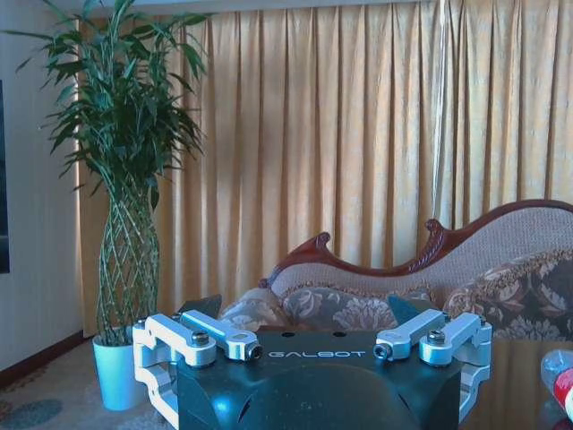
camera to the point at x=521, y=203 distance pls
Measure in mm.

Approximately 1737 mm.

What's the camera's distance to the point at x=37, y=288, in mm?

The depth is 2227 mm.

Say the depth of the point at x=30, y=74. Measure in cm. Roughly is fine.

Roughly 216 cm from the viewpoint.

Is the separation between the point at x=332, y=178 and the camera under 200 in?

Yes.

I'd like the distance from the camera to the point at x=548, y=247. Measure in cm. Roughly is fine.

It's 164 cm away.

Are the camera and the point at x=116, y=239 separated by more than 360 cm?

No.

